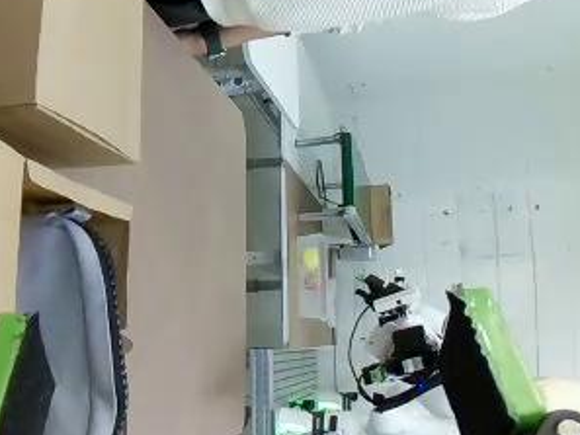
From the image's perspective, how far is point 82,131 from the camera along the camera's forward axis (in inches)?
20.21

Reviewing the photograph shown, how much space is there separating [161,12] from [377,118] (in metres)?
3.210

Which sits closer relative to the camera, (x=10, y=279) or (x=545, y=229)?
(x=10, y=279)

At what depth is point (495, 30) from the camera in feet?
11.959

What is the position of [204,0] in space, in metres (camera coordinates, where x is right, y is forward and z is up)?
(-0.111, 0.899, 0.285)

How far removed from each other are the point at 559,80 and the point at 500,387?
4255 millimetres

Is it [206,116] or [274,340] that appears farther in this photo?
[274,340]

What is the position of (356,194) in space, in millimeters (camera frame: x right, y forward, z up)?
(240, 2545, 82)

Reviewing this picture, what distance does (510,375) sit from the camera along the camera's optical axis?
11.6 centimetres

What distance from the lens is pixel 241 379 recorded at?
4.024 ft

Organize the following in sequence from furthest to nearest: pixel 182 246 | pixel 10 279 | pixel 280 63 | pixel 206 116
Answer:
pixel 280 63
pixel 206 116
pixel 182 246
pixel 10 279

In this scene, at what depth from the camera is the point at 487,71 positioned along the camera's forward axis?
3989mm

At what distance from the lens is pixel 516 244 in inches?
148.51

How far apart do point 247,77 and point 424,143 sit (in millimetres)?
2504

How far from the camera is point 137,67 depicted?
0.605 meters

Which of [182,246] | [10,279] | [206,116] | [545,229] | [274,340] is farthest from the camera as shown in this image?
[545,229]

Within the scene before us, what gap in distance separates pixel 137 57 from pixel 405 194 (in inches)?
133.68

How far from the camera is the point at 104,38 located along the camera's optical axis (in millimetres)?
541

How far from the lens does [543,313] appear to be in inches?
143.97

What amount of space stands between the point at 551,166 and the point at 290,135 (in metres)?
2.208

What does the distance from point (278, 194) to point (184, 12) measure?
1.292 meters

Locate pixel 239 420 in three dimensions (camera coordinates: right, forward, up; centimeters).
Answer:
(-8.2, 119.1, -35.2)
